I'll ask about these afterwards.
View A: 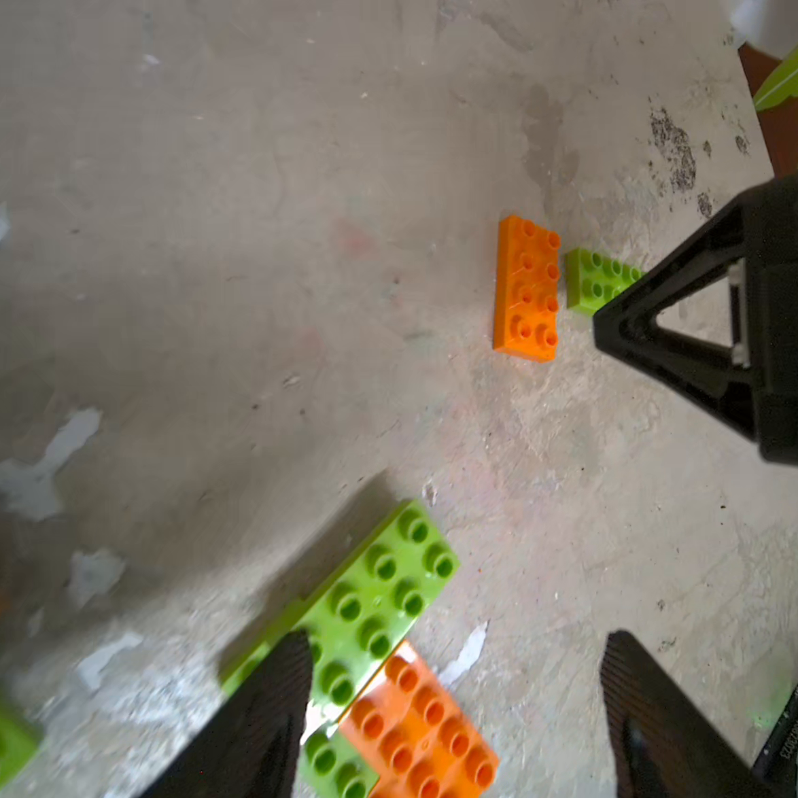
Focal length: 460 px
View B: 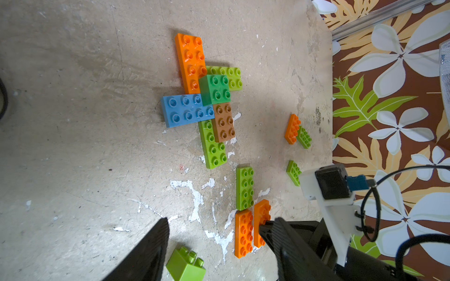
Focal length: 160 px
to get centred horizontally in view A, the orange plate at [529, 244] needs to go left.
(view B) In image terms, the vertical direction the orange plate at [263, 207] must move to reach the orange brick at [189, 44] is up.
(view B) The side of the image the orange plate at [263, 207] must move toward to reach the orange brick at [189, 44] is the left.
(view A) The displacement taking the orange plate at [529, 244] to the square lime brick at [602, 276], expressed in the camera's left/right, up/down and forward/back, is 0.04 m right, 0.01 m down and 0.03 m forward.
